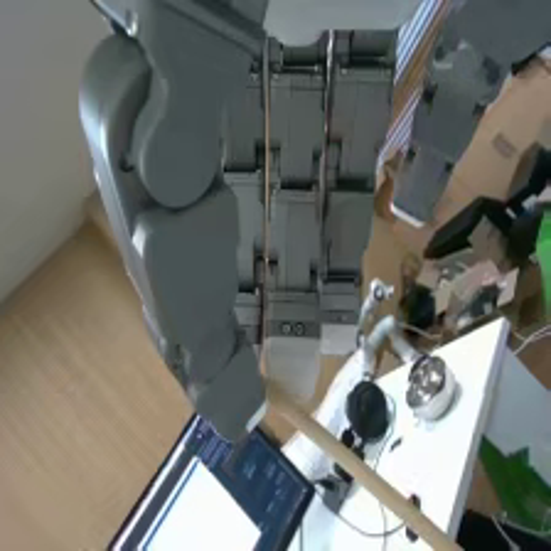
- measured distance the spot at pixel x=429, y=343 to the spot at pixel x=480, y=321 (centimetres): 85
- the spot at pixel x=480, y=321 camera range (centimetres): 192
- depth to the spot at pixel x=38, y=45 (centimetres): 160
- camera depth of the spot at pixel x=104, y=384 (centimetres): 238
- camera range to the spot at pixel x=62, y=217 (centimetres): 243
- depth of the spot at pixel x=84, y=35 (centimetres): 181
